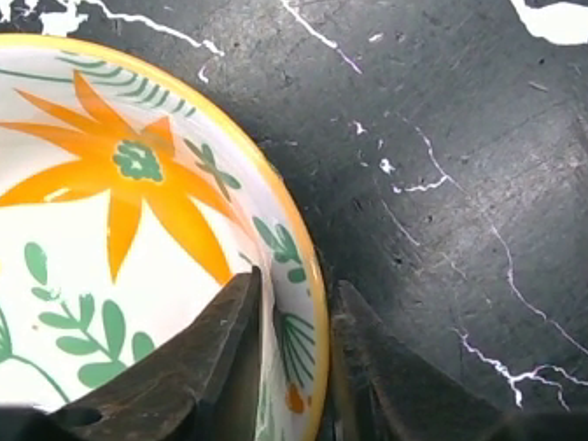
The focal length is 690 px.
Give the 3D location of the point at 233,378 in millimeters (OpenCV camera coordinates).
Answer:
(-8, 22, 96)

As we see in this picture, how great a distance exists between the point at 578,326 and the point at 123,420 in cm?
16.3

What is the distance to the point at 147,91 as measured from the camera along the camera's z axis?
143mm

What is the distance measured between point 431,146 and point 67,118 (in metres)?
0.098

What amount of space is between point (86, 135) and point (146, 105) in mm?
28

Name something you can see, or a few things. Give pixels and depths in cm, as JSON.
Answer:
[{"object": "cream bowl", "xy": [16, 256], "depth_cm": 18.6}]

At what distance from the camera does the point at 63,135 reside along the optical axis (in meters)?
0.169

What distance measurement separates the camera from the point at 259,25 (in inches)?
7.54

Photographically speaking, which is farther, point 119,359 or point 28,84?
point 119,359

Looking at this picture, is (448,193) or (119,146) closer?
(119,146)

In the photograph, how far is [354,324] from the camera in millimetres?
113

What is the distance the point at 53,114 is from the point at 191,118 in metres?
0.038

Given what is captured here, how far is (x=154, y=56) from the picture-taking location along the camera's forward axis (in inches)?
7.63

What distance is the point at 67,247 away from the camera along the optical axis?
18.7 centimetres

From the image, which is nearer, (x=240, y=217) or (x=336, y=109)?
(x=240, y=217)

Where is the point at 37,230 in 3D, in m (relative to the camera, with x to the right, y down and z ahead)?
(-0.069, 0.003, 0.186)

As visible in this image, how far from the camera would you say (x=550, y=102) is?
0.192m

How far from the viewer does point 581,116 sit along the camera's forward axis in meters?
0.192
